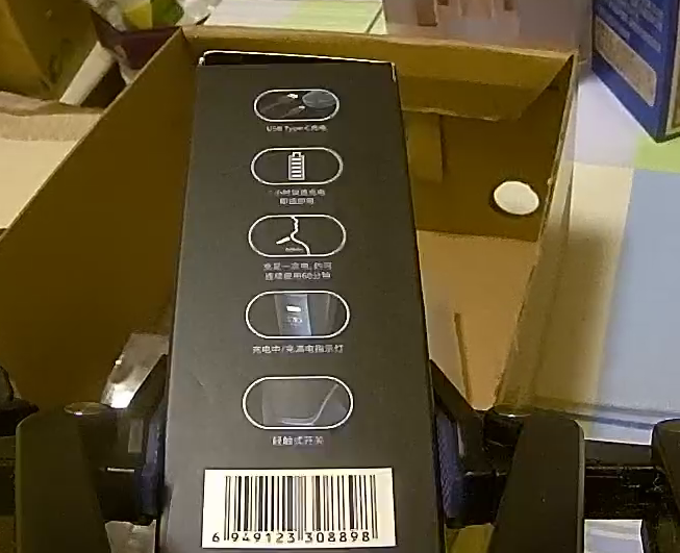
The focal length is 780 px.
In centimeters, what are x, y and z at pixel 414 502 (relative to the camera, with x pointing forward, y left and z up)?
(10.1, -1.0, -3.0)

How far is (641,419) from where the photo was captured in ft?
1.16

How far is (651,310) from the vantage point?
390mm

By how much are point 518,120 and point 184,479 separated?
30.1cm

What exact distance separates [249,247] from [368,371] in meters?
0.03

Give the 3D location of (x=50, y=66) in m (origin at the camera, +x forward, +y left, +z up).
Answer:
(1.167, 0.470, 0.335)

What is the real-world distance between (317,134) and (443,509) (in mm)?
68

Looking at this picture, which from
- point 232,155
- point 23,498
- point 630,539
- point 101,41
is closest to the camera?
point 23,498

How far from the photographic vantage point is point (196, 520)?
0.321 ft

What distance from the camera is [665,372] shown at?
0.36 meters

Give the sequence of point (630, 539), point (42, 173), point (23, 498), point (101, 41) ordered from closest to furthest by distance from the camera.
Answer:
1. point (23, 498)
2. point (630, 539)
3. point (42, 173)
4. point (101, 41)

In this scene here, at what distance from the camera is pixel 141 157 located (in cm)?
38.9

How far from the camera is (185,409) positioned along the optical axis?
0.11 meters

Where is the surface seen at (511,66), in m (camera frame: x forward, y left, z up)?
(0.340, -0.079, 0.095)

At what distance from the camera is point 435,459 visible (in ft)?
0.34

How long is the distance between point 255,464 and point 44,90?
3.966ft

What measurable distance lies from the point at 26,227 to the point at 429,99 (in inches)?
7.84

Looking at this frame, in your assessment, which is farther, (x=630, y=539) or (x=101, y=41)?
(x=101, y=41)

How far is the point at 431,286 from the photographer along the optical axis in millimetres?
421

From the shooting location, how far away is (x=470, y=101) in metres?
0.36

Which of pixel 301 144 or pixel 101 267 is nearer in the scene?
pixel 301 144

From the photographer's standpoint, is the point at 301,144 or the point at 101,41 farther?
the point at 101,41

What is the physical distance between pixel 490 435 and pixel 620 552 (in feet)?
0.79
